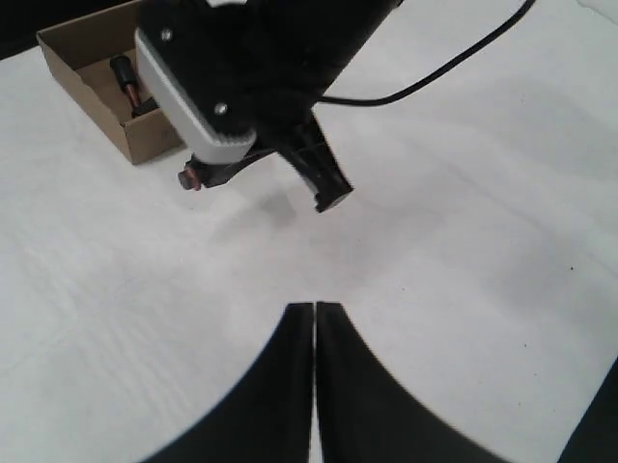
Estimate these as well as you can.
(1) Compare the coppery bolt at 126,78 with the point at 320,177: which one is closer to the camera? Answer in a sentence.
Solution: Comparing how far the coppery bolt at 126,78 and the point at 320,177 are from the camera, the nearer is the point at 320,177.
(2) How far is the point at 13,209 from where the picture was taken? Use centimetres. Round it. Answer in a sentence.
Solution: Measured from the camera, the point at 13,209 is 39 centimetres away.
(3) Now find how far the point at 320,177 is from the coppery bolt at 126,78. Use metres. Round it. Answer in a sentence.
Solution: The Euclidean distance from the coppery bolt at 126,78 to the point at 320,177 measures 0.32 metres.
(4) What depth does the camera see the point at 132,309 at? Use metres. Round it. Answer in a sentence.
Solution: The point at 132,309 has a depth from the camera of 0.36 metres.
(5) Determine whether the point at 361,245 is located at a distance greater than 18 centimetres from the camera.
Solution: yes
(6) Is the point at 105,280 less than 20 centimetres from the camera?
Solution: no
